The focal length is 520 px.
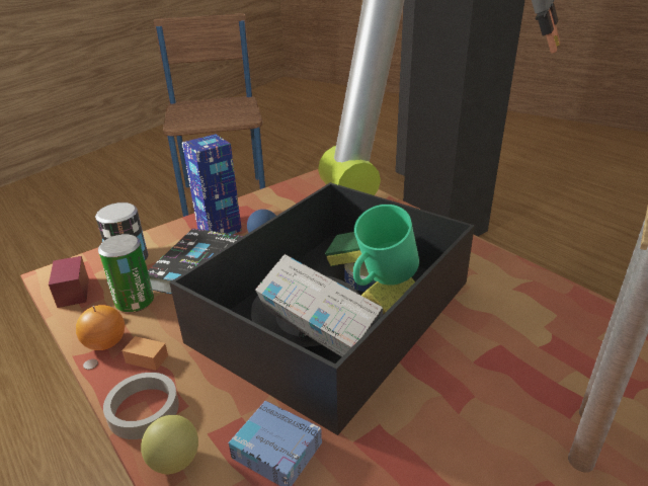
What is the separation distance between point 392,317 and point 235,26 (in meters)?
2.170

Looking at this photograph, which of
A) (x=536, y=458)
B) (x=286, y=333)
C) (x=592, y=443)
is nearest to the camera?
(x=592, y=443)

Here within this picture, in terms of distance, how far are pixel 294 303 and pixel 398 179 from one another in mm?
2198

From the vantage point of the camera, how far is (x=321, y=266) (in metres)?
0.995

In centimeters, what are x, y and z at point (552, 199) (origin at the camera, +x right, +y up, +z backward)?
(113.7, 21.4, -261.5)

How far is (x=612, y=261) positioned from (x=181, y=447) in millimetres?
2053

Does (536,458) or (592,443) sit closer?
(592,443)

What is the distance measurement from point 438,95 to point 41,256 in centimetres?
181.0

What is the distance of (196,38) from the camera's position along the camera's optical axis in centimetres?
248.3

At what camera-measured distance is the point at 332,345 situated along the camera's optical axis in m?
0.752

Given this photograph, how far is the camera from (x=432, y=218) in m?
0.919

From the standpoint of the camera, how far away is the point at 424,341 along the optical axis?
0.819 meters

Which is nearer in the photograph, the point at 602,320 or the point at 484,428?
the point at 484,428

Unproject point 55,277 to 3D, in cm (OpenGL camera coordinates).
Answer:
(-46.3, -6.0, -90.5)

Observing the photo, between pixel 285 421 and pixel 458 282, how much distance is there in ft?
1.322

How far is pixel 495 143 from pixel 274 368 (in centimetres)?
171.0

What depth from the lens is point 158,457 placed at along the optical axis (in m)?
0.601

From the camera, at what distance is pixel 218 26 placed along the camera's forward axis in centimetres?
247.4

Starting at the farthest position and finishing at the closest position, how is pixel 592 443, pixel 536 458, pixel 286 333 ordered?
pixel 286 333 → pixel 536 458 → pixel 592 443

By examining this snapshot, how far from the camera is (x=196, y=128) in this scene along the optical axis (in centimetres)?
230.6

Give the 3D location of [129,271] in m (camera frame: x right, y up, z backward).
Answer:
(-0.317, -0.047, -0.855)

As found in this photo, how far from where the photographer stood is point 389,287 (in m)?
0.848
